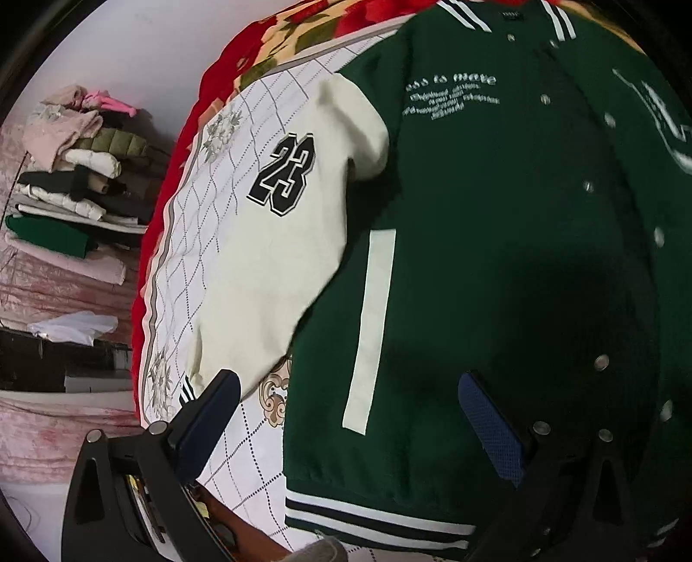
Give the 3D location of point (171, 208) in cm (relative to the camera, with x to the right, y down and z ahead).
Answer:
(-40.8, -19.6, 49.4)

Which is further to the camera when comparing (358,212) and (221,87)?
(221,87)

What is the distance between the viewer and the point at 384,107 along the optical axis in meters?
0.238

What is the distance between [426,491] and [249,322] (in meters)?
0.242

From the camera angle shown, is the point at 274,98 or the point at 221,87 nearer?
the point at 274,98

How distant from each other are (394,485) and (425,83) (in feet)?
1.258

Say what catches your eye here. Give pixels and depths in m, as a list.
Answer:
- striped hem (371,514): 0.144 m
- red floral blanket (207,87): 0.615 m
- white quilted sheet (203,241): 0.410 m
- green varsity jacket (497,241): 0.157 m

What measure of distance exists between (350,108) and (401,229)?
178 mm

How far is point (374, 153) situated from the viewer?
233 mm

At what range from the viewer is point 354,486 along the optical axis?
0.518 ft

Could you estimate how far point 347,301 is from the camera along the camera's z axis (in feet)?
0.723

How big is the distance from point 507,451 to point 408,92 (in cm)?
32.9

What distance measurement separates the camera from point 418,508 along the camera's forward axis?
0.427 ft

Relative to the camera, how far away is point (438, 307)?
0.173m

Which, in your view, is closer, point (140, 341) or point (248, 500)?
point (248, 500)

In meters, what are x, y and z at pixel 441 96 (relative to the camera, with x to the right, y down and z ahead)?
(0.097, -0.203, 0.206)

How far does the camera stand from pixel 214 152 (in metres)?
0.466

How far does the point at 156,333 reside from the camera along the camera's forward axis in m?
0.450
